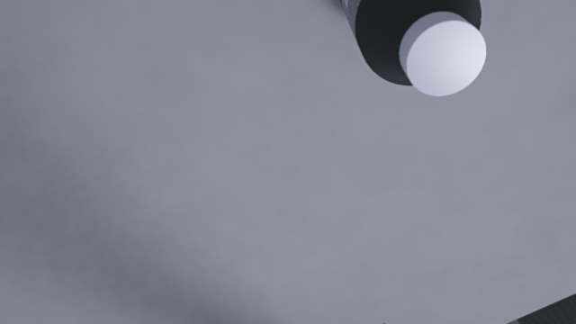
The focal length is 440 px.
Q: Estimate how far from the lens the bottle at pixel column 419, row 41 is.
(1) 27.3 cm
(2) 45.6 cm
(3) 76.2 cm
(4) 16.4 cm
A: 4
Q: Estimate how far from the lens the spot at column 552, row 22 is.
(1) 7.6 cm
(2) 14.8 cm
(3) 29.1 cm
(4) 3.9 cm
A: 3
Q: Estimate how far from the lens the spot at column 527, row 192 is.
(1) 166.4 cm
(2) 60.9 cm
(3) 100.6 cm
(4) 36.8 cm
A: 4
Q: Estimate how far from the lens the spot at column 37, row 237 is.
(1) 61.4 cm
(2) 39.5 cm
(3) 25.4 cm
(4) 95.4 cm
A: 2
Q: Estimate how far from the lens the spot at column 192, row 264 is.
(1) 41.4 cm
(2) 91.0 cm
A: 1
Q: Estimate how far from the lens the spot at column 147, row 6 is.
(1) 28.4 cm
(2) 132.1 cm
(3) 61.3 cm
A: 1
